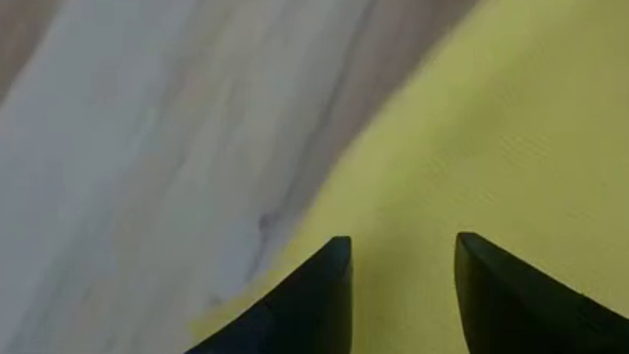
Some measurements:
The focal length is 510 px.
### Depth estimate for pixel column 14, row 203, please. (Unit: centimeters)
15.6 centimetres

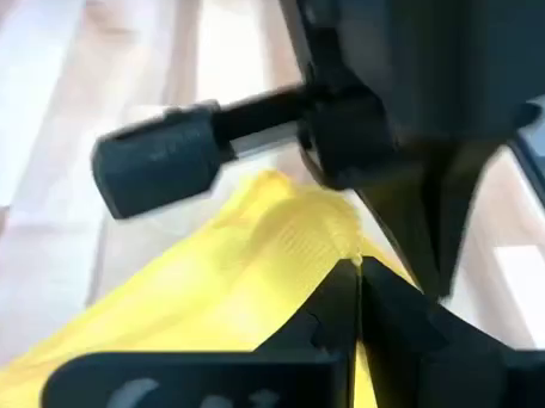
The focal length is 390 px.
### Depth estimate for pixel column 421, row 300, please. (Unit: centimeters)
7.3 centimetres

